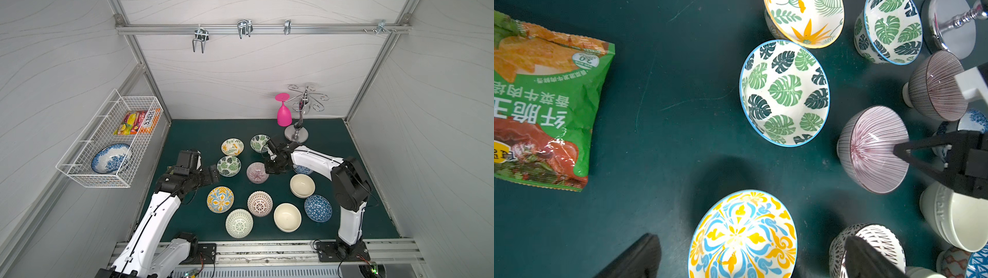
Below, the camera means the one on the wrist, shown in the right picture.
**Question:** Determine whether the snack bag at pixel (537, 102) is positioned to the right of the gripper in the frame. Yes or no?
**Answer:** No.

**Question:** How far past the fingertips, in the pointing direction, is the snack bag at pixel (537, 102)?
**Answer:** Roughly 102 millimetres.

